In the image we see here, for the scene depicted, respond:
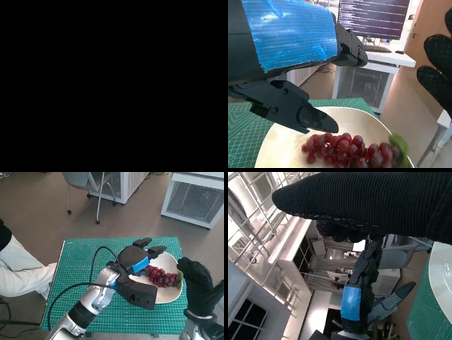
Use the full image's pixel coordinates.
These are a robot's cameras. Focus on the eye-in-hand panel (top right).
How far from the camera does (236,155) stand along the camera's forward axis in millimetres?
246

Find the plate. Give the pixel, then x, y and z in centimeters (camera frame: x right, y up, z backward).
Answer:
(284, 147), at (-10.2, -11.6, -25.3)

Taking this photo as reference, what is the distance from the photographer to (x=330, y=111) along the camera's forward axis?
0.328 m

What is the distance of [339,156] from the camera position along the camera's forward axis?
9.15 inches

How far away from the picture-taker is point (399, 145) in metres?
0.245

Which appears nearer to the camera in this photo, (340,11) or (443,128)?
(443,128)

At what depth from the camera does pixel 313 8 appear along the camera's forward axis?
6.7 cm

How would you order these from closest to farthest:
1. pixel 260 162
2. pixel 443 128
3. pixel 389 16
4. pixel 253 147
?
pixel 260 162 → pixel 253 147 → pixel 443 128 → pixel 389 16

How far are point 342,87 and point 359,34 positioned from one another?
30.64 inches

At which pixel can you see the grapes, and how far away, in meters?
(347, 149), 0.228 meters

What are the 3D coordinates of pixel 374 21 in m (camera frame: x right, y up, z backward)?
(0.333, 0.598, -1.289)

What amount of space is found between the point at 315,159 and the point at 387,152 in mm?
130

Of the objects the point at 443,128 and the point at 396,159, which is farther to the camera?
the point at 443,128

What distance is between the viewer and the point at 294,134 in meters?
0.281

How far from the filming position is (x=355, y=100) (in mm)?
488

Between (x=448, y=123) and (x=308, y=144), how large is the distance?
0.736 metres

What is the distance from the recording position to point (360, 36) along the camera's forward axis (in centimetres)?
137.9

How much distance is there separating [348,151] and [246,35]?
225 mm

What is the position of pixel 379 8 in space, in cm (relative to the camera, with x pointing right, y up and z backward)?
(36.4, 69.2, -123.3)
